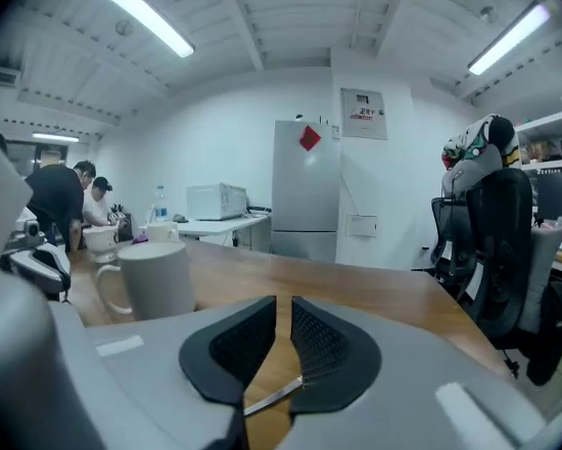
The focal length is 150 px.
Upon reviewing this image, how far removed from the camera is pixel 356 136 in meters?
1.34

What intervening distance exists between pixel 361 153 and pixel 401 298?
154.3 centimetres

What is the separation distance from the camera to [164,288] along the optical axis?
0.433ft

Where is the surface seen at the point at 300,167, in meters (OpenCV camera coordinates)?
(0.145, -0.427, 1.092)

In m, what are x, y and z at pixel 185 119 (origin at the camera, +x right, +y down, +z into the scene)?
(-1.399, -1.536, 1.794)

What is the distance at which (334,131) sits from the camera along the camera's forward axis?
105.5 centimetres

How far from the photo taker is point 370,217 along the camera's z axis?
1.40 metres

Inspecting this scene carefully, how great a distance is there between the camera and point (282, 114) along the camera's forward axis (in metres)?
1.55

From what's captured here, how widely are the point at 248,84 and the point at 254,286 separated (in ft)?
7.80

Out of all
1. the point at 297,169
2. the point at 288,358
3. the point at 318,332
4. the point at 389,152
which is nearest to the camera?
the point at 318,332

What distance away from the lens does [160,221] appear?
70.1cm

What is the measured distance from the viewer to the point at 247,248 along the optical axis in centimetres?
183.1

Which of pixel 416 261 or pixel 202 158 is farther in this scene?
pixel 202 158

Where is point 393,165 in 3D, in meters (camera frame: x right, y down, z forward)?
(1.141, -0.613, 1.292)

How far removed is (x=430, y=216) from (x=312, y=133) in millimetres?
1544

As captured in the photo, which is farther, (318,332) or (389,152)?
(389,152)

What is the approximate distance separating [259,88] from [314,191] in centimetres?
162.8

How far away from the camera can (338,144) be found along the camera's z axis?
3.506 ft

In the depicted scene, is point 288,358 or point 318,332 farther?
point 288,358

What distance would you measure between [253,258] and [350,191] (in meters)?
1.32

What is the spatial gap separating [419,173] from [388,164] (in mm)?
385

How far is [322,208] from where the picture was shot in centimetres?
113.3

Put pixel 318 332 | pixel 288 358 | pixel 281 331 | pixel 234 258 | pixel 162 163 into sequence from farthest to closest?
1. pixel 162 163
2. pixel 234 258
3. pixel 281 331
4. pixel 288 358
5. pixel 318 332
